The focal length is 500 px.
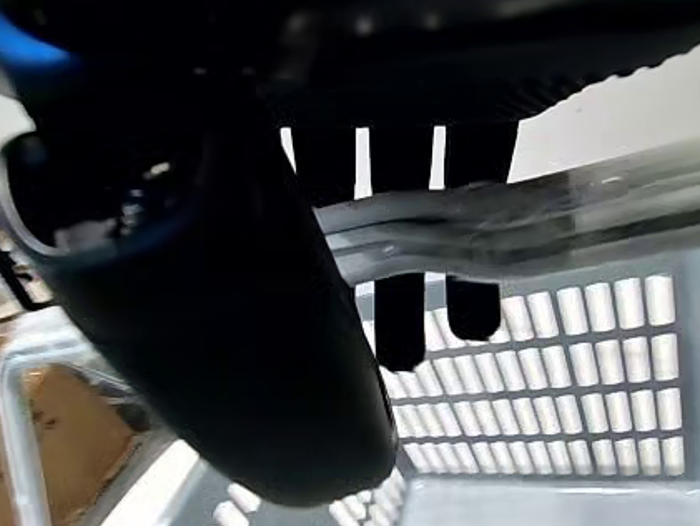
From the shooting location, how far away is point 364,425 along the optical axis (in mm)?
77

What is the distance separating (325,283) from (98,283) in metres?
0.026

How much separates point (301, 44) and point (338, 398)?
0.046 meters

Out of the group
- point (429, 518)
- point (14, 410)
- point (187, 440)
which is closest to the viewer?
point (187, 440)

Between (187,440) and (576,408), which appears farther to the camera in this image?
(576,408)

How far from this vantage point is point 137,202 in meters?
0.055

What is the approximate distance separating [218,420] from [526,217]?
5.8cm

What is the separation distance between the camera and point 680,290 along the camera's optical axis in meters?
0.252

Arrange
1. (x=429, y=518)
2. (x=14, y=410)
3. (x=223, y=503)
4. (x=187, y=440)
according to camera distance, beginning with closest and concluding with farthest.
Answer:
(x=187, y=440) < (x=14, y=410) < (x=223, y=503) < (x=429, y=518)

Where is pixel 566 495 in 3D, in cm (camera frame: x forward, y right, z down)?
(34.7, 15.2, 16.4)

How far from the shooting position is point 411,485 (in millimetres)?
400

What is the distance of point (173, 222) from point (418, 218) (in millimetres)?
48

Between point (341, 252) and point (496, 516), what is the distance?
343 millimetres

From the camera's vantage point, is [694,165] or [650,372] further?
[650,372]

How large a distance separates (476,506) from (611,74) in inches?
14.76

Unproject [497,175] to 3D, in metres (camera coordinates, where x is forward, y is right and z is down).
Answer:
(0.106, 0.031, -0.018)

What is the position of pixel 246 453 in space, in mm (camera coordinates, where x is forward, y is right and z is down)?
(72, -15, 28)

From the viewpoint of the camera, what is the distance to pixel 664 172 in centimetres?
8.6

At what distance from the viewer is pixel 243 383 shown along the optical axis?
0.064 m

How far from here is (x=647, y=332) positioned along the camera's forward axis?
0.272 m

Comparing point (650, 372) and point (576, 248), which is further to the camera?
point (650, 372)

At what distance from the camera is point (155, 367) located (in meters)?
0.061

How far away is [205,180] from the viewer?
55 millimetres
